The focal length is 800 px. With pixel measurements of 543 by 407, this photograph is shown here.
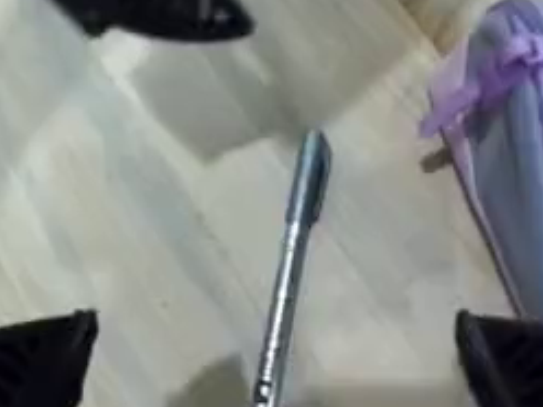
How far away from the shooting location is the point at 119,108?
0.41 meters

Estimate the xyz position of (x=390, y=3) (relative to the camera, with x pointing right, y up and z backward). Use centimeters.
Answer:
(5.8, 9.8, -40.1)

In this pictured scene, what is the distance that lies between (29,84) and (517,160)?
253 mm

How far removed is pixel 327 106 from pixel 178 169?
0.08 metres

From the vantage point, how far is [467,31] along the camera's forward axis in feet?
1.29

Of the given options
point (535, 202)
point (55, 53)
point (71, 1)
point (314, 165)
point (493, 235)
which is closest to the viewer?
point (71, 1)

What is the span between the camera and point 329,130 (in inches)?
15.47

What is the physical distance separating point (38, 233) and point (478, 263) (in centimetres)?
21.6

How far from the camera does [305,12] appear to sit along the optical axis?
0.41 metres

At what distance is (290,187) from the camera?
0.39 meters

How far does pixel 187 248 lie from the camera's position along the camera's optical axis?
0.39m

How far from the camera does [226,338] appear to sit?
380mm

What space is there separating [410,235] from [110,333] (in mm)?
153

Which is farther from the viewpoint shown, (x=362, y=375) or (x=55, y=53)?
(x=55, y=53)

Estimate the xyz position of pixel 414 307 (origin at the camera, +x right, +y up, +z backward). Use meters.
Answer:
(0.067, -0.049, -0.371)

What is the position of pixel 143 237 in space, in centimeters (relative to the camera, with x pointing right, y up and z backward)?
(-6.3, -1.7, -39.5)

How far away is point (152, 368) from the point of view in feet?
1.25

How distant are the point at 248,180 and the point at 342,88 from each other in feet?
0.21

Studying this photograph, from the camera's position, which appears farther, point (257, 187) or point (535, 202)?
point (257, 187)

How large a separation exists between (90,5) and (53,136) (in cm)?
17.4

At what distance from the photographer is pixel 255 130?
398mm

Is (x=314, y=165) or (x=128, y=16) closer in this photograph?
(x=128, y=16)

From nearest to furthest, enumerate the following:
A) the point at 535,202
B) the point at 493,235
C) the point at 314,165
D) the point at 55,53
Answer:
the point at 535,202
the point at 493,235
the point at 314,165
the point at 55,53
